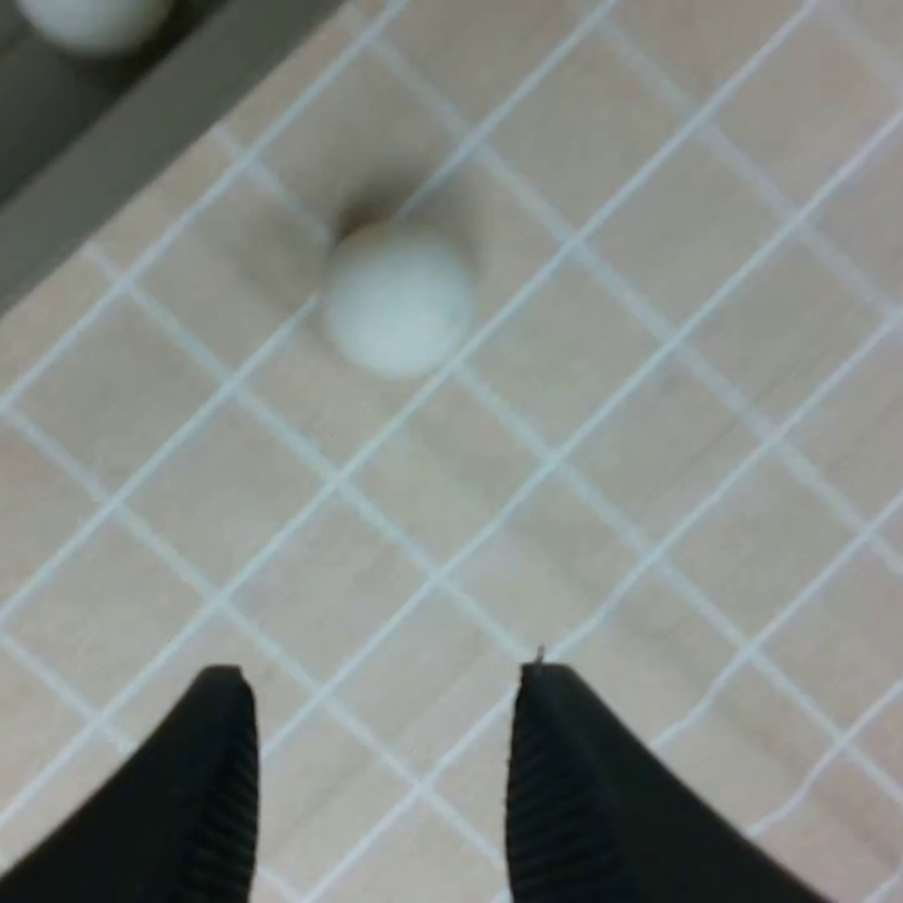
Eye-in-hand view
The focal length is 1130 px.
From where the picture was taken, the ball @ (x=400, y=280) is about 26.8 centimetres away.
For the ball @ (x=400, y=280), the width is 3.8 centimetres.
